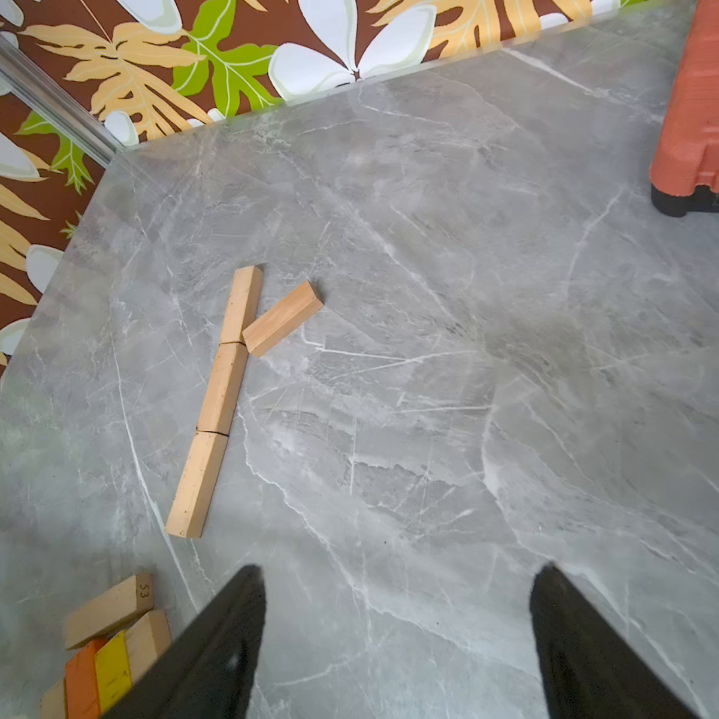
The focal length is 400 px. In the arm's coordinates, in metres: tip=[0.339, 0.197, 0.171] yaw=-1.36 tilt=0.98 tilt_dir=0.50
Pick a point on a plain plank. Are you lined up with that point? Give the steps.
Plain plank: at (299, 305)
Where the gripper would land if lowered straight down: (508, 578)
Offset right in the picture ≈ -0.152 m
Offset up in the picture ≈ 0.195 m
Picture right, in the arm's axes = (cos(yaw), sin(yaw)) = (cos(-1.36), sin(-1.36)) = (0.209, -0.978)
Picture up, in the arm's axes = (-sin(yaw), cos(yaw)) = (0.978, 0.209)
Move = offset right × picture right + offset up × picture up = -0.152 × (0.209, -0.978) + 0.195 × (0.978, 0.209) = (0.159, 0.189) m
New position = tip + move = (0.339, 0.197) + (0.159, 0.189) = (0.498, 0.386) m
Distance to move = √(0.159² + 0.189²) = 0.247 m
Lined up (within 0.02 m)? 0.247 ≥ 0.02, so no
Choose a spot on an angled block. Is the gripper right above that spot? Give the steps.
Angled block: at (207, 450)
Where the gripper would land if lowered straight down: (508, 578)
Offset right in the picture ≈ -0.226 m
Offset up in the picture ≈ 0.084 m
Picture right, in the arm's axes = (cos(yaw), sin(yaw)) = (cos(-1.36), sin(-1.36)) = (0.209, -0.978)
Picture up, in the arm's axes = (-sin(yaw), cos(yaw)) = (0.978, 0.209)
Move = offset right × picture right + offset up × picture up = -0.226 × (0.209, -0.978) + 0.084 × (0.978, 0.209) = (0.035, 0.239) m
New position = tip + move = (0.339, 0.197) + (0.035, 0.239) = (0.374, 0.436) m
Distance to move = √(0.035² + 0.239²) = 0.242 m
Lined up (within 0.02 m)? 0.242 ≥ 0.02, so no
